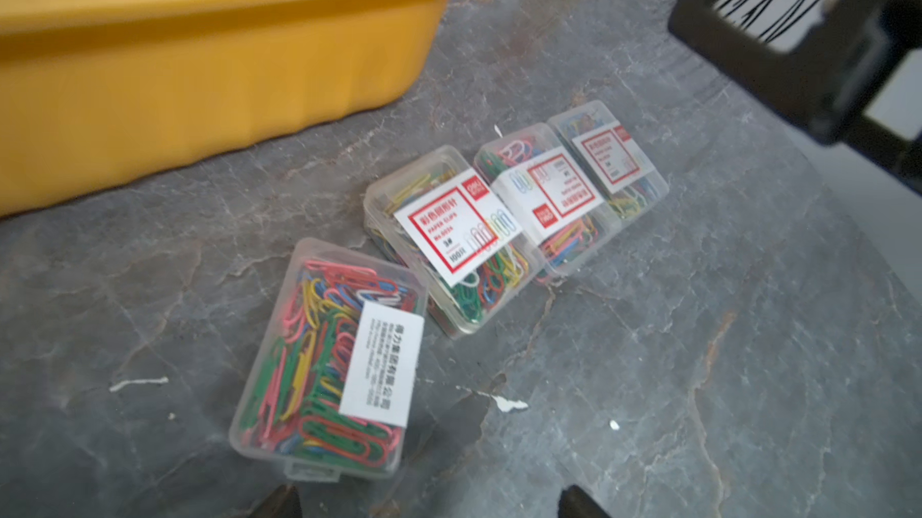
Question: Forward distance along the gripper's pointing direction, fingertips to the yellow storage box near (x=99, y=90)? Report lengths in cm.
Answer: Around 4 centimeters

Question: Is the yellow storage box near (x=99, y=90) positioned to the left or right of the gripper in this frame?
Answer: Left

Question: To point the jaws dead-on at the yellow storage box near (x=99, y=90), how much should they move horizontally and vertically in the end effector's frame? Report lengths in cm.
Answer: Left 9 centimeters and up 9 centimeters

